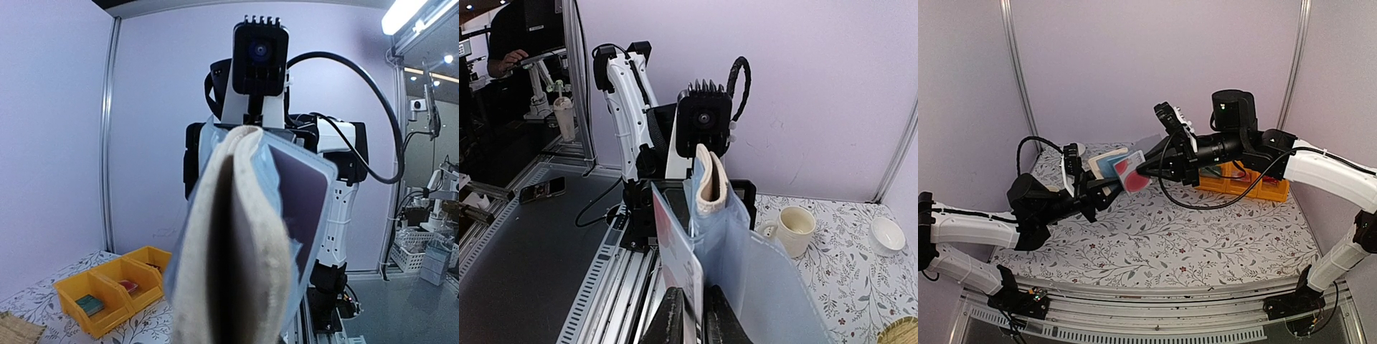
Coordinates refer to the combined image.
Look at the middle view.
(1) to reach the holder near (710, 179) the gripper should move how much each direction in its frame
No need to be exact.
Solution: right: 8 millimetres; up: 40 millimetres; forward: 29 millimetres
